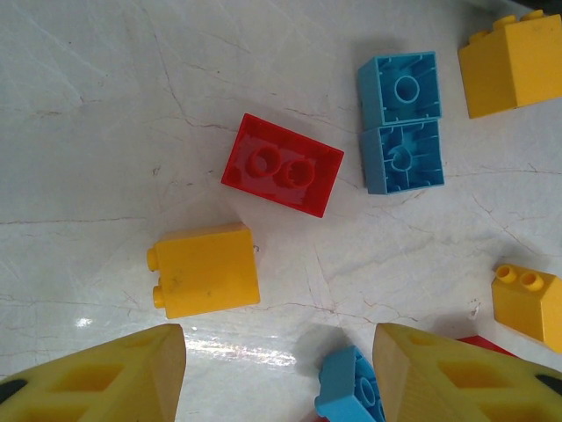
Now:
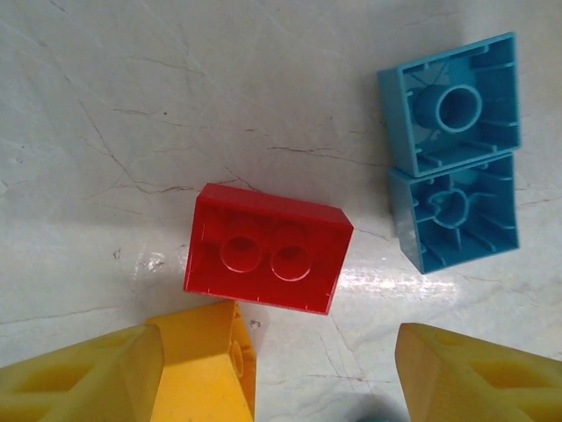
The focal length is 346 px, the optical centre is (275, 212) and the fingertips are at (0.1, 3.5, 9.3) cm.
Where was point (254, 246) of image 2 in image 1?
[276, 158]
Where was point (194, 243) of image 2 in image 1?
[236, 147]
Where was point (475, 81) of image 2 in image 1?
[414, 76]
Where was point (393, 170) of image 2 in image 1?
[365, 131]
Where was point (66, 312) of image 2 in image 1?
[96, 218]
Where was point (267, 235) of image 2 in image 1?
[285, 152]
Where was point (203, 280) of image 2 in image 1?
[237, 178]
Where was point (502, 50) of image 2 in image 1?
[429, 60]
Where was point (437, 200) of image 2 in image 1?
[393, 154]
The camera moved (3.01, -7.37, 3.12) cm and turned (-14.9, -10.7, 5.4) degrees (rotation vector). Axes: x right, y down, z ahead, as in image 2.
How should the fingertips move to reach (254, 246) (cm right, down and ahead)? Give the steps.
Match in image 1: (276, 158)
Lens distortion: small
With the camera's turn undone = (276, 158) rotated by (14.9, 10.7, -5.4) degrees = (334, 54)
Shift in y = 54 - 246 = -192 px
Pixels from centre = 54 - 212 = -158 px
Depth = (focal length × move down - pixels from centre × move ahead) / shift = (346 × (-7.37) - (-158) × 3.12) / (-192) = (-2550.02 - (-492.96)) / (-192) = -2057.06 / (-192) = 10.7 cm
Right of the camera = (x - centre x) × depth / focal length = (254 - 275) × 10.7 / 346 = -0.6 cm
Down from the camera = (y - centre y) × depth / focal length = (246 - 212) × 10.7 / 346 = 1.1 cm
From the fingertips = (right, down, depth) - fingertips = (-0.6, 1.1, 10.7) - (0.1, 3.5, 9.3) = (-0.7, -2.4, 1.4) cm
Between the fingers? no
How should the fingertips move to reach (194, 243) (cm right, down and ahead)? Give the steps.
Match in image 1: (236, 147)
Lens distortion: small
With the camera's turn undone = (236, 147) rotated by (14.9, 10.7, -5.4) degrees = (290, 49)
Shift in y = 49 - 243 = -194 px
Pixels from centre = 49 - 212 = -163 px
Depth = (focal length × move down - pixels from centre × move ahead) / shift = (346 × (-7.37) - (-163) × 3.12) / (-194) = (-2550.02 - (-508.56)) / (-194) = -2041.46 / (-194) = 10.5 cm
Right of the camera = (x - centre x) × depth / focal length = (194 - 275) × 10.5 / 346 = -2.5 cm
Down from the camera = (y - centre y) × depth / focal length = (243 - 212) × 10.5 / 346 = 0.9 cm
From the fingertips = (right, down, depth) - fingertips = (-2.5, 0.9, 10.5) - (0.1, 3.5, 9.3) = (-2.6, -2.6, 1.2) cm
Between the fingers? no
